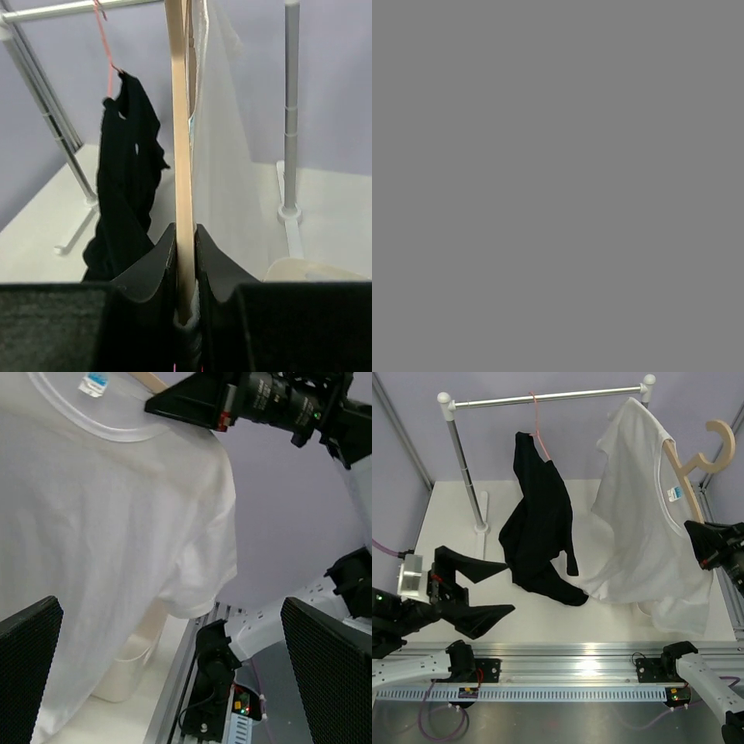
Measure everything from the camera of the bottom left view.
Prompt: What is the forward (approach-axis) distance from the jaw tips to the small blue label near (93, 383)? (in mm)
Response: Approx. 323 mm.

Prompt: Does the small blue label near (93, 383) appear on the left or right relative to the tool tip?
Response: It's left for the small blue label near (93, 383).

